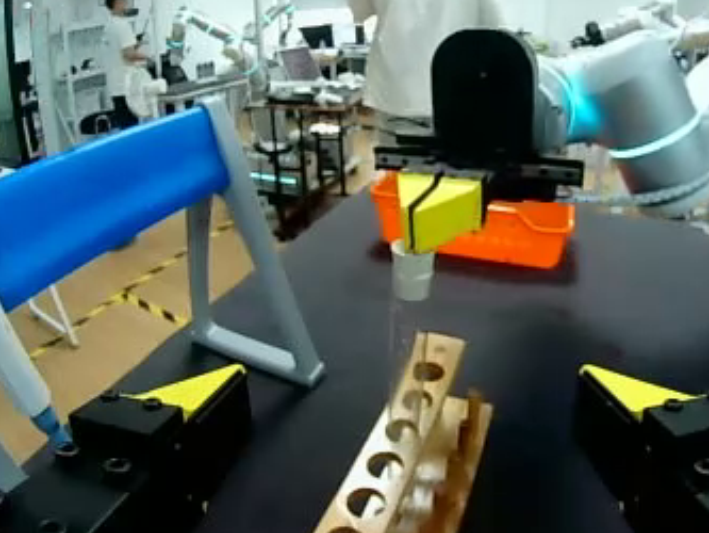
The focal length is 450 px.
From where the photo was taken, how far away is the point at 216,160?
0.35 meters

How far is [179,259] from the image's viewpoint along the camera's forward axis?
2.32m

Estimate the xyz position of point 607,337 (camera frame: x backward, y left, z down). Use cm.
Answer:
(-45.5, -28.4, 9.0)

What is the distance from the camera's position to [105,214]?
0.865 ft

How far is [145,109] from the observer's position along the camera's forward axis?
267.8 centimetres

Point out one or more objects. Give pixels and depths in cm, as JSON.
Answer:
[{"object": "blue stand", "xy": [90, 210], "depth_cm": 25.4}]

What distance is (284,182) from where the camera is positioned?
274.2 centimetres

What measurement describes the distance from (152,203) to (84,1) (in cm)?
479.0

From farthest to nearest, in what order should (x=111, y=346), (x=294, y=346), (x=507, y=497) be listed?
(x=111, y=346) > (x=294, y=346) > (x=507, y=497)

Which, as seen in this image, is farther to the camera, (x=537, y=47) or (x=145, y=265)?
(x=537, y=47)

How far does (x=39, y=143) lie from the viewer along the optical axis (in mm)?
4279

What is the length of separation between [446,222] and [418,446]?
151 millimetres

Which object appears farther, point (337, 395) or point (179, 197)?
point (337, 395)

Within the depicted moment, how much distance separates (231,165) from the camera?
0.35 m

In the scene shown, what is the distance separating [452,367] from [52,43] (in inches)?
193.38

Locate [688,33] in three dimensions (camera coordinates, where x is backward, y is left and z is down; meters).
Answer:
(-1.193, -1.256, -0.855)

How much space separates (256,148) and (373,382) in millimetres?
2662

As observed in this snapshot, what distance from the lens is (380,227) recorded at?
74.5 cm
